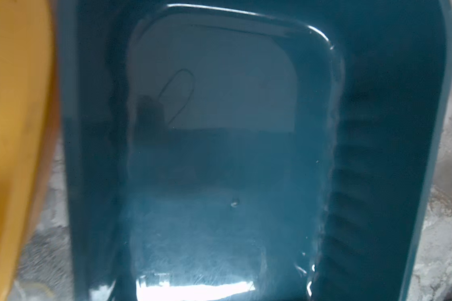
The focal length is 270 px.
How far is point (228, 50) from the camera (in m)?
0.16
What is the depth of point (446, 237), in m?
0.24
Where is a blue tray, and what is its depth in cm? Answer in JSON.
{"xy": [257, 59], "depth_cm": 16.4}
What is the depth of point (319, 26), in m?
0.17
